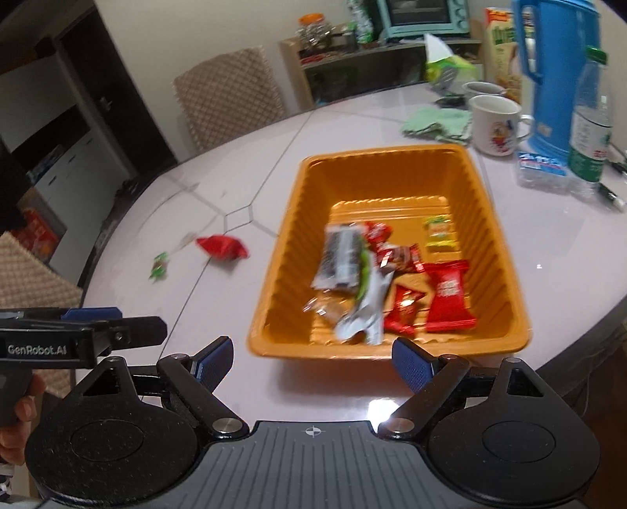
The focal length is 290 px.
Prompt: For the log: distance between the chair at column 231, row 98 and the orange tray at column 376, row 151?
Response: ~105.8cm.

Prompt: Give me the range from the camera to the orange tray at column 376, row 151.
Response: ~34.6cm.

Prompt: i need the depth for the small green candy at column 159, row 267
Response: ~41.1cm.

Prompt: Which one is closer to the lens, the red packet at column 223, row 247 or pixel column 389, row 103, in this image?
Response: The red packet at column 223, row 247.

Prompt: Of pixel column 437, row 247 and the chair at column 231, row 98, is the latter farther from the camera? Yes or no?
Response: Yes.

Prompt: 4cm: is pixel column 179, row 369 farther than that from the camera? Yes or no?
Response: Yes.

